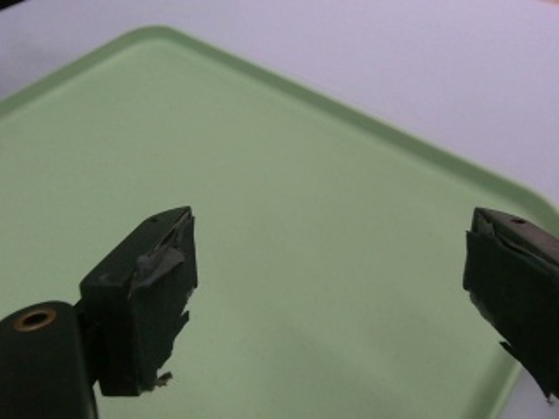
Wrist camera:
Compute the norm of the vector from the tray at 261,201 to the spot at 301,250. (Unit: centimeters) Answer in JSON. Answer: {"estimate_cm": 4.3}
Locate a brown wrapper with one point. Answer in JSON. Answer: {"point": null}
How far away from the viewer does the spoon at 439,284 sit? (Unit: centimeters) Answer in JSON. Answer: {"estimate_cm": null}
